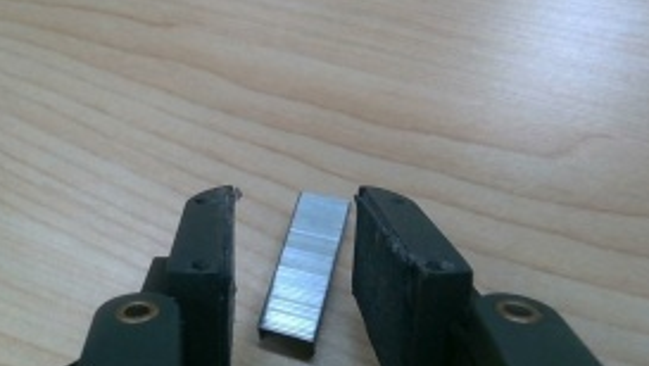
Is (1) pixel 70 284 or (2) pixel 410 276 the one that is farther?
(1) pixel 70 284

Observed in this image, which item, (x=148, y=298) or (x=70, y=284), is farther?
(x=70, y=284)

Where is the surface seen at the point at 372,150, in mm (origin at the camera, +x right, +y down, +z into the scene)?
(12, -9, 146)

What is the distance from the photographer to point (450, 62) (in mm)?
166

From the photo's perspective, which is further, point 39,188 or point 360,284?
point 39,188

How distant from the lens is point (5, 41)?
0.172 meters

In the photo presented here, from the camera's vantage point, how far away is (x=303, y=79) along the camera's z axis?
0.162 metres

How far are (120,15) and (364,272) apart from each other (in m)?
0.141

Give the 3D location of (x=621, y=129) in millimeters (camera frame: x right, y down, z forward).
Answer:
(79, -14, 151)

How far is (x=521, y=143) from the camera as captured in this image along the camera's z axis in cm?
14.8

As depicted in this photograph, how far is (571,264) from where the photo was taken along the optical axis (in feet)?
0.414

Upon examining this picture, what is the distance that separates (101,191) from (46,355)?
0.046m

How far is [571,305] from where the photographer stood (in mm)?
120

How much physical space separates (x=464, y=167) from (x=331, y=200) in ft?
0.129

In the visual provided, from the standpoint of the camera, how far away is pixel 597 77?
0.163 metres

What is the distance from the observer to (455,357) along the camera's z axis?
0.243 feet

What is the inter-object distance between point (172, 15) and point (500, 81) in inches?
4.37

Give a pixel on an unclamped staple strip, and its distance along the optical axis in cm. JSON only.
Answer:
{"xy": [305, 267], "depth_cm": 11.6}
